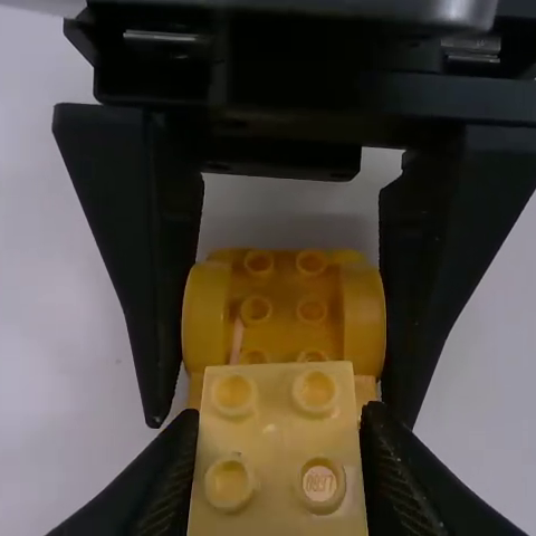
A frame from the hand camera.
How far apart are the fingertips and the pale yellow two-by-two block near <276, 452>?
6 mm

